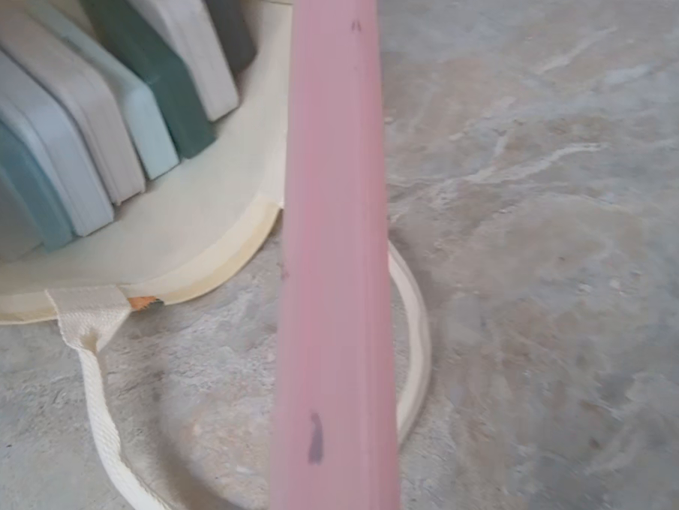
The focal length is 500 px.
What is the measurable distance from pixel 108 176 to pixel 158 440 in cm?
15.6

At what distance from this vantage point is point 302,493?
70mm

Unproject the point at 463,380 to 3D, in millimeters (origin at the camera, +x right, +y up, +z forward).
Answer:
(65, -62, 262)

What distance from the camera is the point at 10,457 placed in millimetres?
284

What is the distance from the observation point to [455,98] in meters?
0.389

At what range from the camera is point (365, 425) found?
0.242 ft

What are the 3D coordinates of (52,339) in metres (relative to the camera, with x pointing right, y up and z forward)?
(-0.188, -0.052, 0.326)

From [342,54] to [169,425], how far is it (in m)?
0.232

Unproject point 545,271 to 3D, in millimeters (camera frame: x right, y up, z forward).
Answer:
(118, -10, 291)

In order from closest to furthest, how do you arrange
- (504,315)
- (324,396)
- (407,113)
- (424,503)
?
(324,396) < (424,503) < (504,315) < (407,113)

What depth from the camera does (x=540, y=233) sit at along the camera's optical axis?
1.002 ft

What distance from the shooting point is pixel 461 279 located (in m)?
0.297

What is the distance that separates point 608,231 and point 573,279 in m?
0.039

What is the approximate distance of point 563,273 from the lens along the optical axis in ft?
0.944

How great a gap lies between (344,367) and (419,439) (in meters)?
0.190

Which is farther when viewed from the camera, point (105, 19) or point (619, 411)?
point (105, 19)

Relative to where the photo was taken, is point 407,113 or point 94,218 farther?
point 407,113

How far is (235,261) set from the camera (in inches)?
12.69

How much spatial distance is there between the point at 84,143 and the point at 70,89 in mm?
29

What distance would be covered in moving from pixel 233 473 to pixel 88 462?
0.284ft

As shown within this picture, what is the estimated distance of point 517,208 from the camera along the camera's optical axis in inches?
12.57

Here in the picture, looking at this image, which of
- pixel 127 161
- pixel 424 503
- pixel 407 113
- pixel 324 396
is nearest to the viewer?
pixel 324 396

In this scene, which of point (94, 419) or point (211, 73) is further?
point (211, 73)
